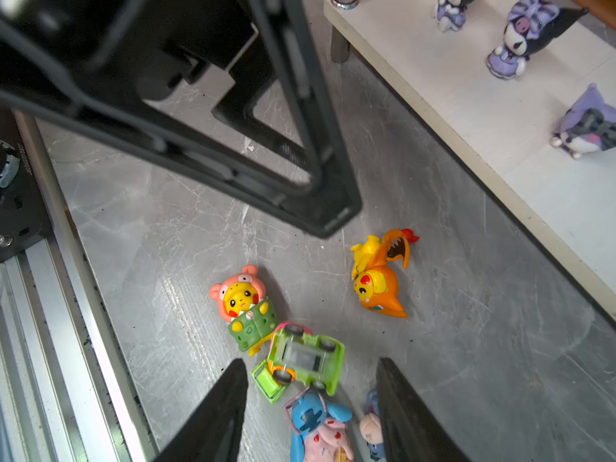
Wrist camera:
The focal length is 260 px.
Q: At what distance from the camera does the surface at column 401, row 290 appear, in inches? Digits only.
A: 9.8
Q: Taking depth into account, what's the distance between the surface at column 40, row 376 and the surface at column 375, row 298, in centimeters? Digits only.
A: 30.2
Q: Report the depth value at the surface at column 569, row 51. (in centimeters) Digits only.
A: 24.8
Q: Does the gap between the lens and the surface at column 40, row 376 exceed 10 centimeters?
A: Yes
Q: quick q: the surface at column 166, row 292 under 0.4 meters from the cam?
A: Yes
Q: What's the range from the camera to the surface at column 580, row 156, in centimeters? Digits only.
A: 21.3
